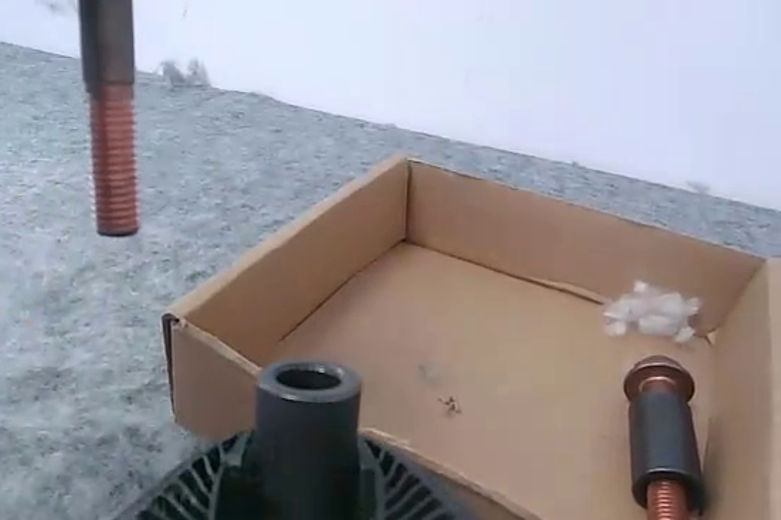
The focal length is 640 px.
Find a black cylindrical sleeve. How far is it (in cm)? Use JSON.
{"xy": [306, 408], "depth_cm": 10.2}
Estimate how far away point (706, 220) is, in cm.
34.8
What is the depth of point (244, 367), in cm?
15.9
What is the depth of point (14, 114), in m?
0.43
